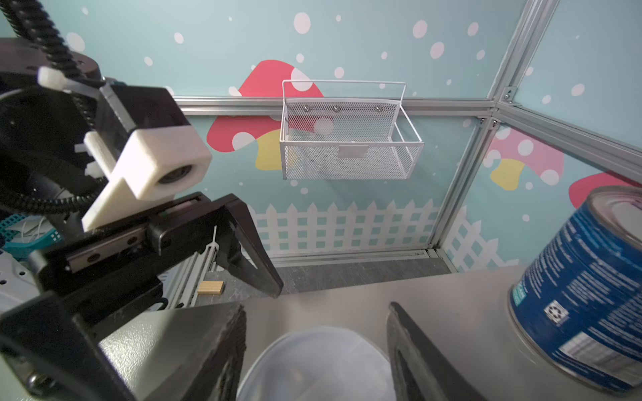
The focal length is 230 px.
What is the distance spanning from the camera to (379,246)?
776mm

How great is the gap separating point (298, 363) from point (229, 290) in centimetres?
51.4

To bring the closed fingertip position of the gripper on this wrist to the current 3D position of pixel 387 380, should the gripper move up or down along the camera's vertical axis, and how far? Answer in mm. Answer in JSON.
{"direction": "down", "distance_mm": 78}

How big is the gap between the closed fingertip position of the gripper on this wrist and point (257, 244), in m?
0.10

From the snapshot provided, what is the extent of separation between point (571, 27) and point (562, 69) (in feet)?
0.20

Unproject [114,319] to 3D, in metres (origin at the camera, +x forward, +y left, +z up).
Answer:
(0.150, 0.134, -0.080)

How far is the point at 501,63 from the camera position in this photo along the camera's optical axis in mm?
486

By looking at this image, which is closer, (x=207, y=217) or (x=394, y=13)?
(x=207, y=217)

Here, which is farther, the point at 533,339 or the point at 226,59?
the point at 226,59

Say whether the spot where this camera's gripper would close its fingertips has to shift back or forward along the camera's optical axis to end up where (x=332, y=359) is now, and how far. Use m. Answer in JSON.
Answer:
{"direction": "forward", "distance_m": 0.077}

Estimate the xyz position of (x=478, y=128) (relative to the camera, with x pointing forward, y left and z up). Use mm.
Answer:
(555, -402, 145)

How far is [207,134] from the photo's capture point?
0.52 metres

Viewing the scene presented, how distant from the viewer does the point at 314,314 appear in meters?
0.20

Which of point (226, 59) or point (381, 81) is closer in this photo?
point (226, 59)

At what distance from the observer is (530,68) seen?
46.2 cm

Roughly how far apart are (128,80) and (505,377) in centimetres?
67.5

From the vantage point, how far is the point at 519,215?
495 mm

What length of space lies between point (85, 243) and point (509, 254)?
0.71m

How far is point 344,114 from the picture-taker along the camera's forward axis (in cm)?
49.4

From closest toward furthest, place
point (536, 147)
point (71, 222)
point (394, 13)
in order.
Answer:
point (71, 222) < point (394, 13) < point (536, 147)

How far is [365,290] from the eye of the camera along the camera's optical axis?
0.22 m

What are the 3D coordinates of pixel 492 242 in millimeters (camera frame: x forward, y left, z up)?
(563, -442, -119)

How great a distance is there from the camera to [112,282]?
0.470 feet

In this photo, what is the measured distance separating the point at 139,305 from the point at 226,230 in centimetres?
7.6

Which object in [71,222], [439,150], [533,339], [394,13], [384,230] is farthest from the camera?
[384,230]

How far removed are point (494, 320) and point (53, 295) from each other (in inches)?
11.88

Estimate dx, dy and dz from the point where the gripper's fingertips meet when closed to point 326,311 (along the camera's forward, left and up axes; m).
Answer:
(0.107, -0.011, -0.050)
